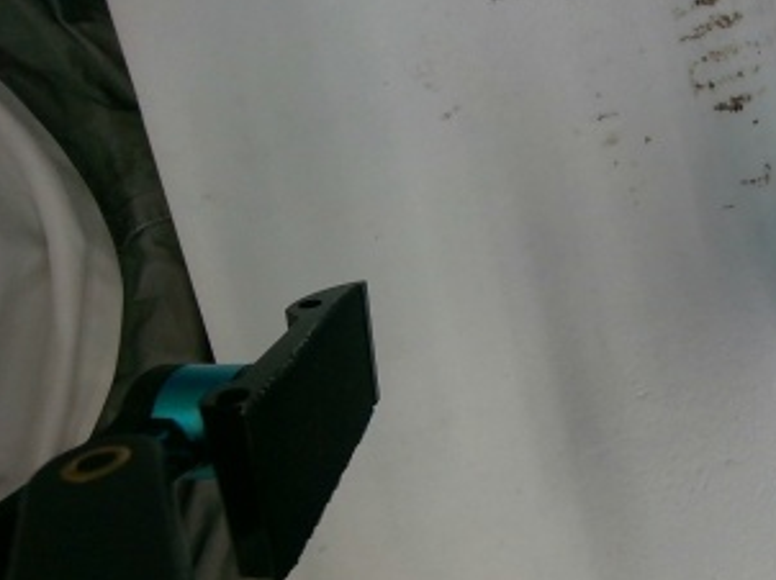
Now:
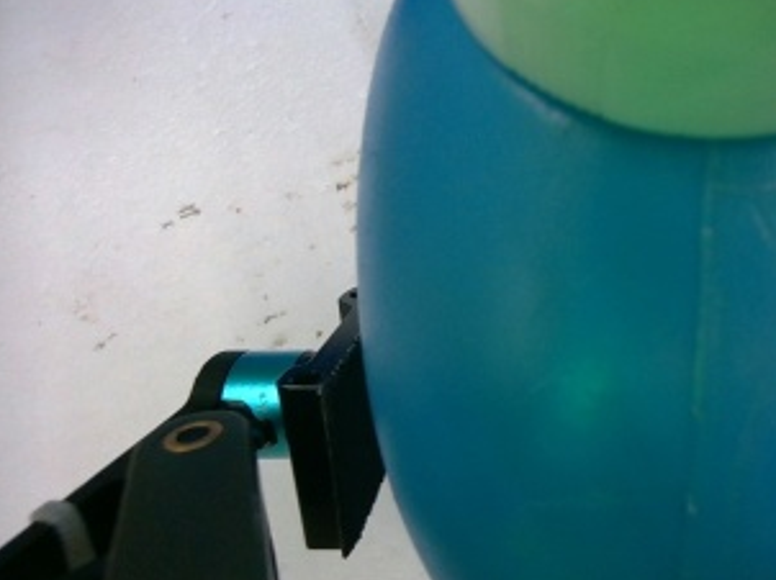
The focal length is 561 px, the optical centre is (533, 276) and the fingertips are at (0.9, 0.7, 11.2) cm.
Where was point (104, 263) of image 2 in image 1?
[437, 29]
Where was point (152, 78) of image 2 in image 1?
out of view
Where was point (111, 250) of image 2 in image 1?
[443, 16]
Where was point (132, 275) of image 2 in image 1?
[467, 48]
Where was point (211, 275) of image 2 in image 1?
[545, 62]
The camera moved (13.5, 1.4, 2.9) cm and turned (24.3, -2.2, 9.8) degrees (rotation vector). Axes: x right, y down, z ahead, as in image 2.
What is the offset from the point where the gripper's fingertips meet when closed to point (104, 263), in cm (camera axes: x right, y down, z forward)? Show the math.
In image 1: (437, 29)
Lens distortion: small
With the camera's turn undone = (437, 29) rotated by (-24.3, 2.2, -9.8) degrees = (448, 297)
Shift in x = 448 − 104 = 344 px
Pixels from centre = 448 − 533 = -85 px
Depth = (focal length × move right − pixels from centre × move ahead) ÷ shift = (561 × 13.5 − (-85) × 2.9) ÷ 344 = (7573.5 − (-246.5)) ÷ 344 = 7820 ÷ 344 = 22.7 cm
Right of the camera ≈ -17.6 cm
Down from the camera ≈ -0.5 cm
Offset = (right, down, depth) − fingertips = (-17.6, -0.5, 22.7) − (0.9, 0.7, 11.2) = (-18.5, -1.2, 11.5) cm
Would closing now pinch that exact spot? no
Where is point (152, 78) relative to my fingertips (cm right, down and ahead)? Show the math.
In image 1: out of view, so can't triangulate
Estimated depth ≈ 26.2 cm
Right of the camera ≈ -18.0 cm
Down from the camera ≈ -9.4 cm
Offset = (right, down, depth) − fingertips = (-18.0, -9.4, 26.2) − (0.9, 0.7, 11.2) = (-18.9, -10.1, 15.0) cm
Would closing now pinch that exact spot? no
